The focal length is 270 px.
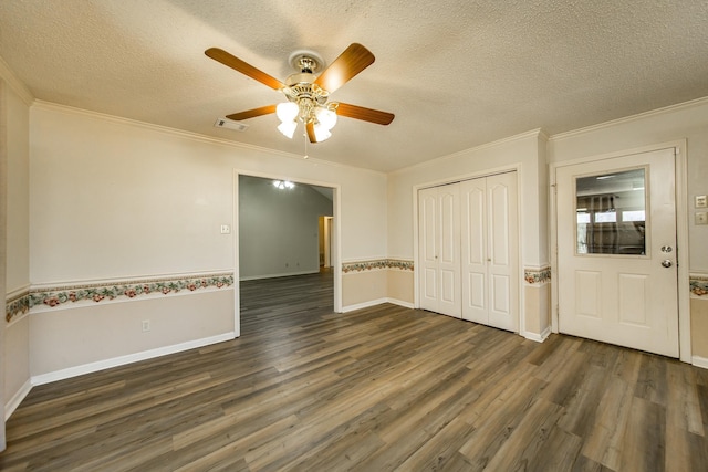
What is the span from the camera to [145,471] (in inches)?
56.6

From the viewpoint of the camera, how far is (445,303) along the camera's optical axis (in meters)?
4.14

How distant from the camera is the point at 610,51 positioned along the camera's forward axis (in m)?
1.75

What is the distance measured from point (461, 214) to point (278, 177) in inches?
106

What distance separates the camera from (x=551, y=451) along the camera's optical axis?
1.54m

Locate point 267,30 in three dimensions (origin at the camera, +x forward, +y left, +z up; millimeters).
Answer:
(1541, 503, 1193)

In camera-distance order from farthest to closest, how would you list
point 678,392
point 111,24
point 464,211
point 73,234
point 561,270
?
point 464,211 → point 561,270 → point 73,234 → point 678,392 → point 111,24

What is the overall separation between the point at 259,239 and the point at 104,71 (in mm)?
6423

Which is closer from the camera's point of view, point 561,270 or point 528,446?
point 528,446

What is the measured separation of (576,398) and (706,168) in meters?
2.42

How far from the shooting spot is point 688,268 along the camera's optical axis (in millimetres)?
2500

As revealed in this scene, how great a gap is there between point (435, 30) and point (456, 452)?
2465mm

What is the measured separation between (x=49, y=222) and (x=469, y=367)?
4038 mm

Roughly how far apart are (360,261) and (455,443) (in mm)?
3130

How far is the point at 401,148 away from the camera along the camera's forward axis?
3633 mm

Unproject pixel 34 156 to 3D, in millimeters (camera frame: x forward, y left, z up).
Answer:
(2322, 2788, 696)

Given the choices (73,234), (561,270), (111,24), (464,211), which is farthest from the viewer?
(464,211)

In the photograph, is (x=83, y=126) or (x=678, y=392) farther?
(x=83, y=126)

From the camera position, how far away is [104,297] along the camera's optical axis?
258 centimetres

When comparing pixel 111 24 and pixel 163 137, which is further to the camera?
pixel 163 137

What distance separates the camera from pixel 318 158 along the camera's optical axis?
4055 mm

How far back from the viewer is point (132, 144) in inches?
107

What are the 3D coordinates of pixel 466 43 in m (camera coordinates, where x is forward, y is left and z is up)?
(1.65, -0.70, 1.20)
